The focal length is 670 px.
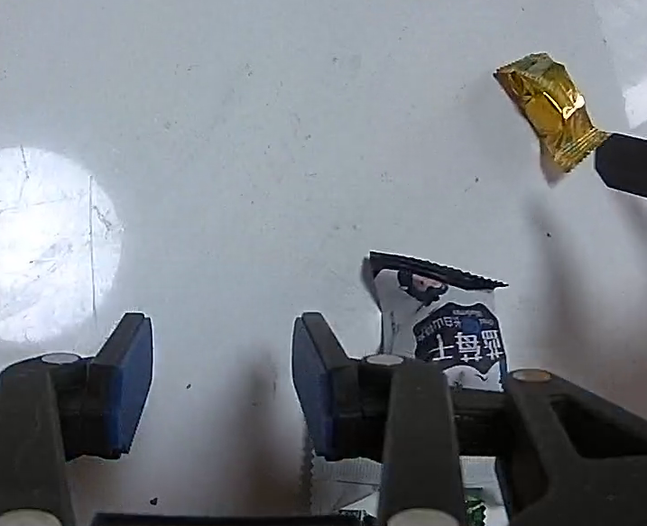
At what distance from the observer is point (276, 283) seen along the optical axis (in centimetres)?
21.8

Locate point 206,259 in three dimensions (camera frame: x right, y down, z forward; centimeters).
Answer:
(-3.7, -0.1, 21.0)

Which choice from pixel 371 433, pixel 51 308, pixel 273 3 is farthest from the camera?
pixel 273 3

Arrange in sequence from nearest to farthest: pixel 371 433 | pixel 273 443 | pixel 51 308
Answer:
1. pixel 371 433
2. pixel 51 308
3. pixel 273 443

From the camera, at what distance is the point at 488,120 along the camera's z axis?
26.7 cm

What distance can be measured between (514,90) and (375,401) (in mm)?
200

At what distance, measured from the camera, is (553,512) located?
0.066 metres

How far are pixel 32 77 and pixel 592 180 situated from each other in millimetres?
235

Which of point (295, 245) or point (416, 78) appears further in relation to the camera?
point (416, 78)

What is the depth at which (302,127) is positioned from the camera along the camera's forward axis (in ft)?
0.760

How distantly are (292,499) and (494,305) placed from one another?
0.093 meters

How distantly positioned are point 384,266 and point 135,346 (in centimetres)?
11.1

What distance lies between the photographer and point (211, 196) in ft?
0.703

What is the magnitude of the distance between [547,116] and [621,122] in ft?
0.215

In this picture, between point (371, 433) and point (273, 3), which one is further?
point (273, 3)

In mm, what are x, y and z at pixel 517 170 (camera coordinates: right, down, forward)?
(81, -36, 268)

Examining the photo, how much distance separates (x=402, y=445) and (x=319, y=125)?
0.168 m

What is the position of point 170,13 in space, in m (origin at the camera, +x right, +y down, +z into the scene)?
(-0.052, -0.087, 0.219)

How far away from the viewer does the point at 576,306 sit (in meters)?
0.269

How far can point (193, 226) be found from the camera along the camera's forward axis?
21.0 centimetres

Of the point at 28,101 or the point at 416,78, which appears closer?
the point at 28,101

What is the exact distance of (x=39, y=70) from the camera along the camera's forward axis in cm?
19.7

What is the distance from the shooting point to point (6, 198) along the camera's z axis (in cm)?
18.7
